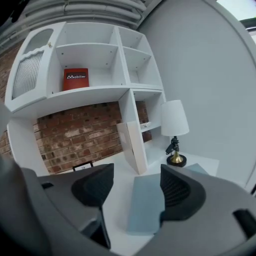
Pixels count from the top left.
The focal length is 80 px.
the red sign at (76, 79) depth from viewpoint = 41.5 cm.
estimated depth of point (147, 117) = 81.3 cm.
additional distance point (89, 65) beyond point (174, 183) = 42.2 cm.
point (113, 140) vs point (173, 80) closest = Point (173, 80).
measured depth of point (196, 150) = 39.0 cm.
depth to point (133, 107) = 41.5 cm.
